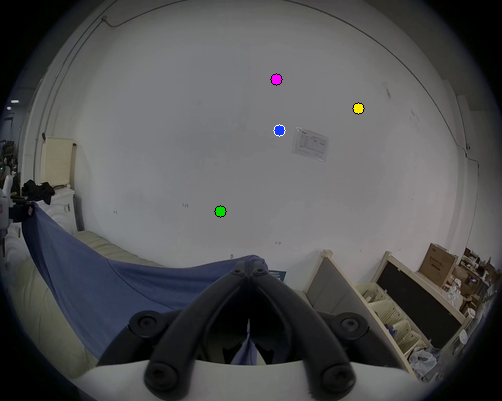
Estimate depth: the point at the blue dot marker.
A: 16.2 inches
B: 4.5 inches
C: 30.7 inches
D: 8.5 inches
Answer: C
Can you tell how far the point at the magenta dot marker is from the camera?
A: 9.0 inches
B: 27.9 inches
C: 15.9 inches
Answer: B
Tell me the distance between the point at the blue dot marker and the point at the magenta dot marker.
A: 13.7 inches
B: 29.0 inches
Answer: A
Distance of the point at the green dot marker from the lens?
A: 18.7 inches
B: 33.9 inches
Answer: B
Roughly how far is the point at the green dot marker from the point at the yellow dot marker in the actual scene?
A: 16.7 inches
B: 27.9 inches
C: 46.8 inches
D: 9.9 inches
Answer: C
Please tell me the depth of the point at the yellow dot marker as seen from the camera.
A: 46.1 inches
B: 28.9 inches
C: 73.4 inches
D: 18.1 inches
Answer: B
